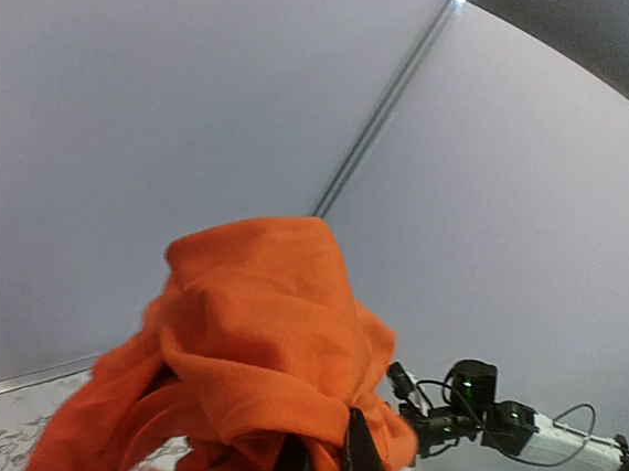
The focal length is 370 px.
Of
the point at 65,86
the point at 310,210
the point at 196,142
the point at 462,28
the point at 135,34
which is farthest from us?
the point at 310,210

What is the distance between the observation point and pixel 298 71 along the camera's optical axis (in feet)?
1.872

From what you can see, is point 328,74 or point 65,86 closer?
point 65,86

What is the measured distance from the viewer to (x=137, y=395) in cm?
11.2

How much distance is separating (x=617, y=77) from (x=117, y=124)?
3.678 ft

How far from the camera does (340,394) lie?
3.55 inches

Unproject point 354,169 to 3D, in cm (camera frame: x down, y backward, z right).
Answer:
(-15.4, -85.2, 9.3)

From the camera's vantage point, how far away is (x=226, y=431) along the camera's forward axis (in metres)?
0.076

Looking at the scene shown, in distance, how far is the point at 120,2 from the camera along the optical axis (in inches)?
11.84

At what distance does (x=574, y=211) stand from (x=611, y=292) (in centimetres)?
18.2

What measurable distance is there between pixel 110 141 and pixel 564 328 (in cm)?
83.7

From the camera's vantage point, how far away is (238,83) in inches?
19.67

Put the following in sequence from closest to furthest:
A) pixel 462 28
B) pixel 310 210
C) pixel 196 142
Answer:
pixel 196 142
pixel 462 28
pixel 310 210

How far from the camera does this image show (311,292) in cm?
11.1

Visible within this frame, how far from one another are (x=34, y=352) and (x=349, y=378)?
0.646 m

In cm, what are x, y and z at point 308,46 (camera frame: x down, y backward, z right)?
(-30.3, -54.7, -1.1)

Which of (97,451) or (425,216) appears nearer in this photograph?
(97,451)

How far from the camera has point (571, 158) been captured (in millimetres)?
593

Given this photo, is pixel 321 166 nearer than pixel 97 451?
No

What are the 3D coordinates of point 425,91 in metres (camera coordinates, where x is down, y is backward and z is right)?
(-0.314, -0.743, 0.240)

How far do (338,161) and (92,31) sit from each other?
2.048 feet

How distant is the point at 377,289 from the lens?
0.838 m

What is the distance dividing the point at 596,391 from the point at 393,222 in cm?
59.0
